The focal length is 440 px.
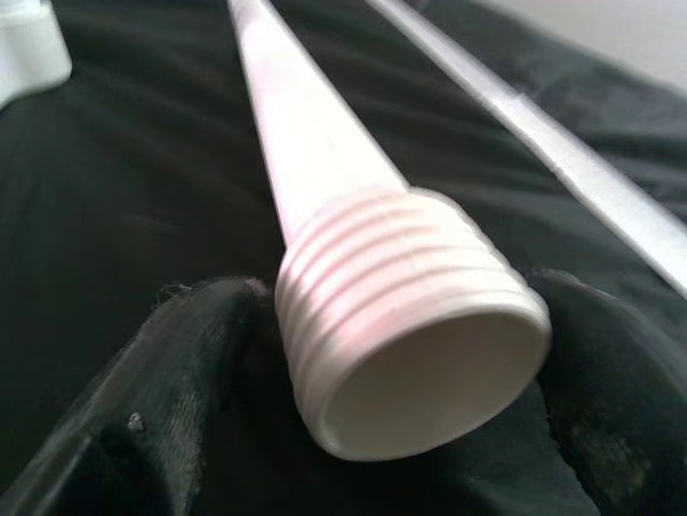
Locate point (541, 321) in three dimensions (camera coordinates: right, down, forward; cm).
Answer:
(3.5, 1.2, 7.6)

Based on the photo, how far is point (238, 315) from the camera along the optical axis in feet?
0.273

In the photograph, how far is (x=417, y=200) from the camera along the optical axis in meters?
0.088

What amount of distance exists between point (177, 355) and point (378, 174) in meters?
0.065

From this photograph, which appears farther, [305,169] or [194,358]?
[305,169]

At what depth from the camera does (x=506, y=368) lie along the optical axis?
8.2cm

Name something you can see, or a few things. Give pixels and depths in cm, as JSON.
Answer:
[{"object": "loose leg", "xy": [322, 161], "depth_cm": 11.7}]

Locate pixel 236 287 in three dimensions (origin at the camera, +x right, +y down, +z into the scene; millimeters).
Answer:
(-21, 7, 87)

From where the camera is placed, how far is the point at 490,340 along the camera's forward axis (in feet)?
0.256

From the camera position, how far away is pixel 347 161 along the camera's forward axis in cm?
11.5

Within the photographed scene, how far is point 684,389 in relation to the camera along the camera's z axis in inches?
2.30

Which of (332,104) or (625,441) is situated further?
(332,104)

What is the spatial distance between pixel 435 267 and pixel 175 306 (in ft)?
0.146

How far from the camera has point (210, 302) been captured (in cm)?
7.8

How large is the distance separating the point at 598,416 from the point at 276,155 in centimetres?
10.5

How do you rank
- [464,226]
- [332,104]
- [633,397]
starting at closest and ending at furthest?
1. [633,397]
2. [464,226]
3. [332,104]

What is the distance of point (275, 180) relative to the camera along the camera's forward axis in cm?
12.9

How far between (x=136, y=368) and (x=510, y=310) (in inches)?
2.29
